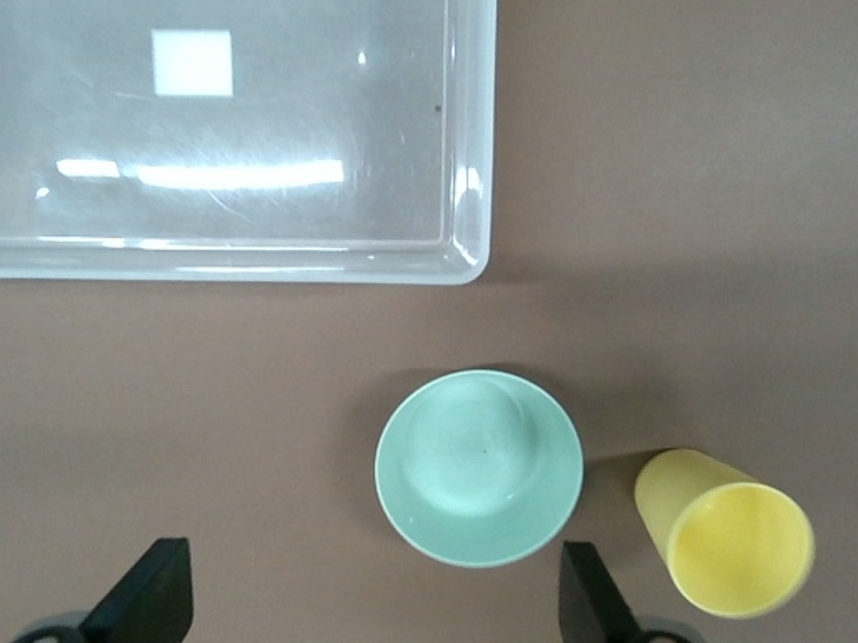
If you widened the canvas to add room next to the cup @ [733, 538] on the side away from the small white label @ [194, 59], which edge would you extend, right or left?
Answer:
right
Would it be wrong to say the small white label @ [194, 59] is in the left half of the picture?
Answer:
no
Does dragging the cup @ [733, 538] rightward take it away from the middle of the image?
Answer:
yes
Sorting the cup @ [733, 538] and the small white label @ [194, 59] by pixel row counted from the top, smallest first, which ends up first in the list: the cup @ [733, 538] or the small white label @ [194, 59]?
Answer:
the small white label
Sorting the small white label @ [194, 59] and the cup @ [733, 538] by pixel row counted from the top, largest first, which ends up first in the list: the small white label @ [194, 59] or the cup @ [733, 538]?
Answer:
the cup
